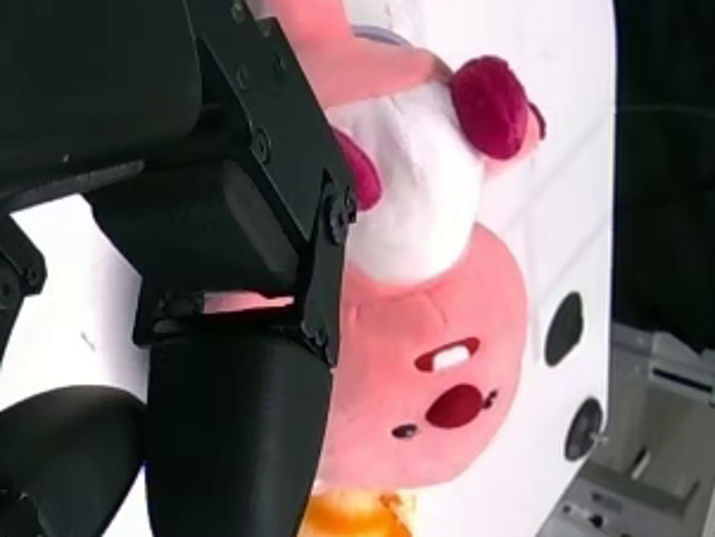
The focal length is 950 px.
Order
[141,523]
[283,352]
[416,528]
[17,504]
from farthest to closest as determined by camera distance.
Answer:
[416,528], [141,523], [283,352], [17,504]

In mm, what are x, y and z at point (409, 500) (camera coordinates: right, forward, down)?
(30, 538, 133)

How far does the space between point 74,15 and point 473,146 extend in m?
0.251

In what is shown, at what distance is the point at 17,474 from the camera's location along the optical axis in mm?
108

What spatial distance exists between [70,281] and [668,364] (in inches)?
37.72

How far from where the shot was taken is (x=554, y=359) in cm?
74.7

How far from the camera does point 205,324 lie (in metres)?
0.131

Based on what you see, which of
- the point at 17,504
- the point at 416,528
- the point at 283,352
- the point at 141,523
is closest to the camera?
the point at 17,504

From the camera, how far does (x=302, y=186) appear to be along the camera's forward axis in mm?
132

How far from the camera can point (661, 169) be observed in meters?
0.976

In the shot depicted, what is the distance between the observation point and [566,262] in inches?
27.75

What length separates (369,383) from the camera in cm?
34.8

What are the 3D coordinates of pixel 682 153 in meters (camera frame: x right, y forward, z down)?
(0.301, 0.955, -0.104)

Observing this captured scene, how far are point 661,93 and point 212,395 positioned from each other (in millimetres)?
862

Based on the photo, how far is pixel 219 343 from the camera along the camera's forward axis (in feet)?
0.421

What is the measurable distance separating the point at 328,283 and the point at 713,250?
948 mm

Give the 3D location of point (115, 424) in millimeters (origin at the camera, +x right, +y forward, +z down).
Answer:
(-32, 121, 21)

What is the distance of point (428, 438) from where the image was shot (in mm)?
370

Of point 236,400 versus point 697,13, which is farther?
point 697,13

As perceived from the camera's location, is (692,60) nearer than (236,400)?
No

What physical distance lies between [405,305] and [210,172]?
23.1 centimetres

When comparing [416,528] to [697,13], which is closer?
[416,528]
